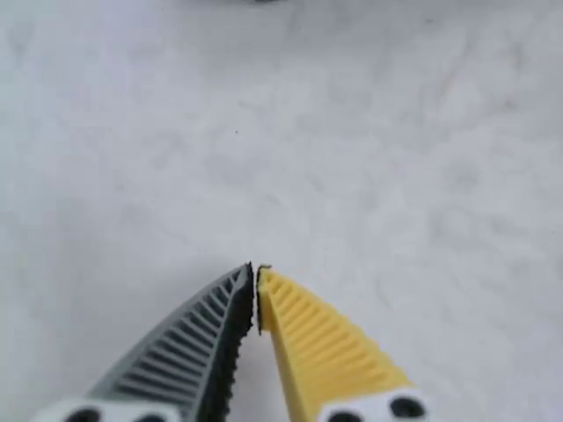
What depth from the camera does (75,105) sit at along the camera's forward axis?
0.190 metres

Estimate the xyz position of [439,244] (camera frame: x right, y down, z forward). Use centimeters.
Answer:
(5.6, 1.2, 14.2)

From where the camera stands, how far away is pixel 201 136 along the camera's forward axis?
0.565 feet

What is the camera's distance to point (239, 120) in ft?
0.558

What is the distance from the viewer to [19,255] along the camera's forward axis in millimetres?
179

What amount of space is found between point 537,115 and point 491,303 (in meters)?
0.071

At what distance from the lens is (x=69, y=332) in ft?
0.544

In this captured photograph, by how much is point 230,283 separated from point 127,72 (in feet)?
0.410

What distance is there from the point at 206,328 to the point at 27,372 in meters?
0.115

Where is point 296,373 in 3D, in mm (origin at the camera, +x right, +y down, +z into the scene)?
(3, 36, 89)

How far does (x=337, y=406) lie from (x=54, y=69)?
0.669ft

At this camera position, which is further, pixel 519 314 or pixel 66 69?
pixel 66 69

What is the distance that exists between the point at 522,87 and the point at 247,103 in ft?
0.351

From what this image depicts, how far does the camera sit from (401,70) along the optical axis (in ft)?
0.524

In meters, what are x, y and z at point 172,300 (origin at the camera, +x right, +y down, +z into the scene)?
(-0.044, 0.035, 0.159)

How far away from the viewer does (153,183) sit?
0.173m

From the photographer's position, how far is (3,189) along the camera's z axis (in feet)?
0.618

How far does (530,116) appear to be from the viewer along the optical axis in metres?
0.146

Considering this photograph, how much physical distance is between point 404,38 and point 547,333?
0.121 metres

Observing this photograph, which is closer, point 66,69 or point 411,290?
point 411,290
